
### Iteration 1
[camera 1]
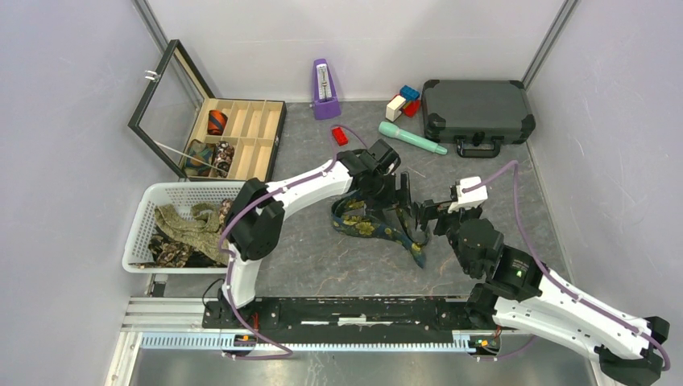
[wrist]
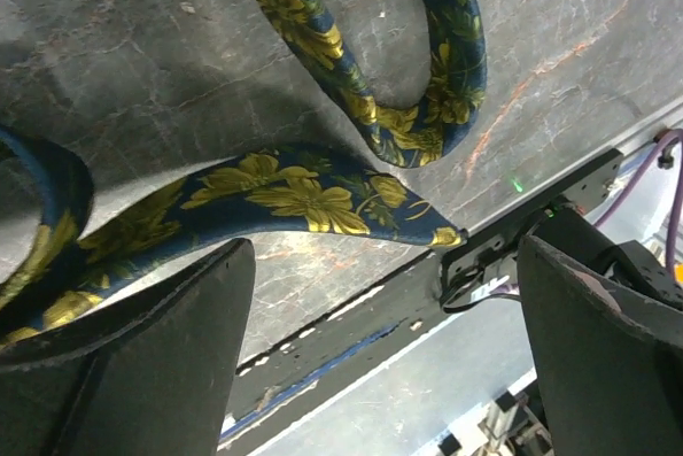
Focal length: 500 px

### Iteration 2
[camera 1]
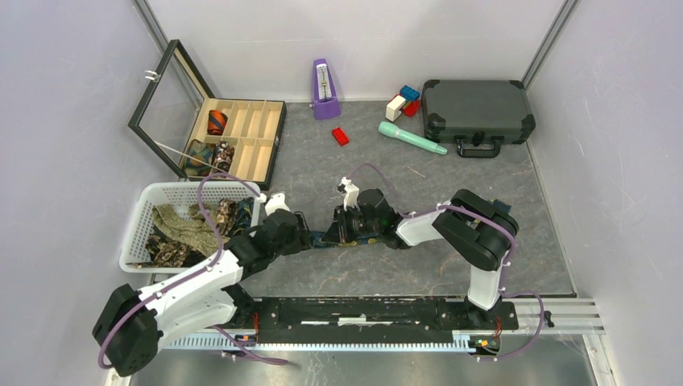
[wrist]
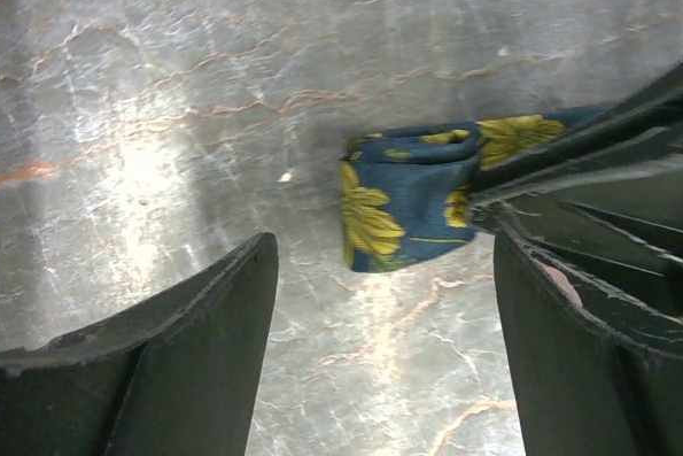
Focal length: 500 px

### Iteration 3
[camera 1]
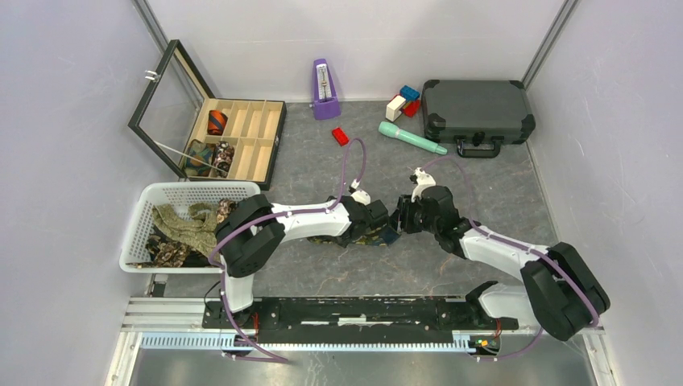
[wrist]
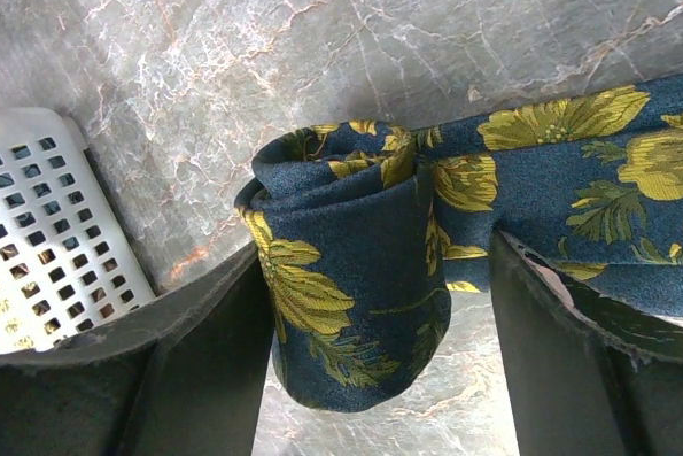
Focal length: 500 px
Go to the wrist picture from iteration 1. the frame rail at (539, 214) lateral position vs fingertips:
12.5 centimeters right
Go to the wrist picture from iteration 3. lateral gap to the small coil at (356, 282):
0.6 centimeters left
